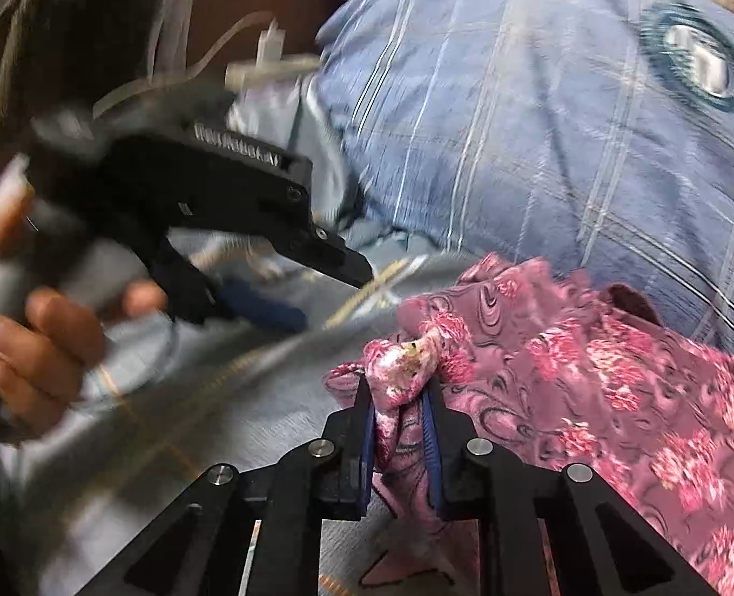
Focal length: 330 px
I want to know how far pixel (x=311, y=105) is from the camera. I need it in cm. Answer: I'd say 40.5 centimeters.
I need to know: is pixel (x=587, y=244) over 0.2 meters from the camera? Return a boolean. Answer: True
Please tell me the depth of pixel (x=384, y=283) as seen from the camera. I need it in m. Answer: Maybe 0.259 meters.
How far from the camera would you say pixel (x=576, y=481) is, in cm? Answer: That's 6.0 centimeters.
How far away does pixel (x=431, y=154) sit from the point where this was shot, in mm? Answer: Roughly 330 millimeters from the viewpoint.
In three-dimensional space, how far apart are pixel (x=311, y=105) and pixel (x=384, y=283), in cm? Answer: Around 31.2 centimeters, point to point.
